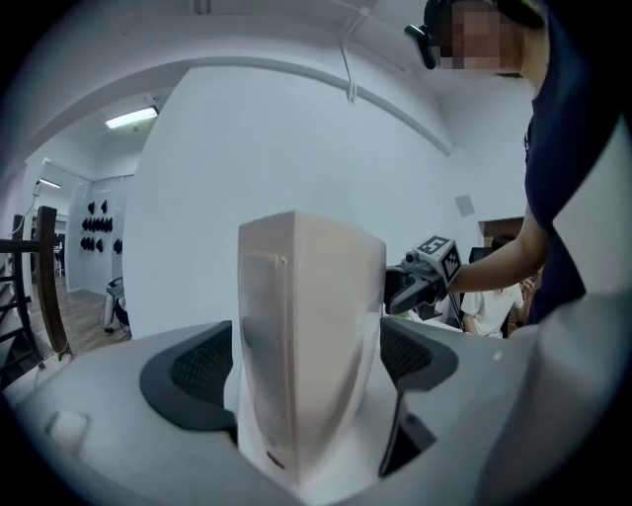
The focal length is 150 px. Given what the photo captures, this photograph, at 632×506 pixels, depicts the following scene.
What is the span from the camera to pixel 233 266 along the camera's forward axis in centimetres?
52.6

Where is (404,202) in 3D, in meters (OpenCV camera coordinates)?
(0.569, -0.301, 0.828)

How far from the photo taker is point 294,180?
0.605 m

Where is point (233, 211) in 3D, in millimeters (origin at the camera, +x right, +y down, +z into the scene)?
(-309, -147, 527)

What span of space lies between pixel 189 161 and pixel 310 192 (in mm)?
544

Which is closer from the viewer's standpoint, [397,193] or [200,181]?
[200,181]

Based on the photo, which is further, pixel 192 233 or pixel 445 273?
pixel 192 233

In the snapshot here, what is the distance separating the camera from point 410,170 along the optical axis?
2.860ft

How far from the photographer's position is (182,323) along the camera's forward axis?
447 mm

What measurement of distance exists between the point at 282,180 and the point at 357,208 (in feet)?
1.240

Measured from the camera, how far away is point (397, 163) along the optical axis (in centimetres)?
82.6

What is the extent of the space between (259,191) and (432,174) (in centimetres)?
135.2

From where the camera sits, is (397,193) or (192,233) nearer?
(192,233)

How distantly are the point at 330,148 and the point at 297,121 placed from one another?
0.724 ft

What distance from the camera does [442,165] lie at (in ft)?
3.579

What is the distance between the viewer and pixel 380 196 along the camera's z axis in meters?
0.760

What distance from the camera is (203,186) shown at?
0.485 metres
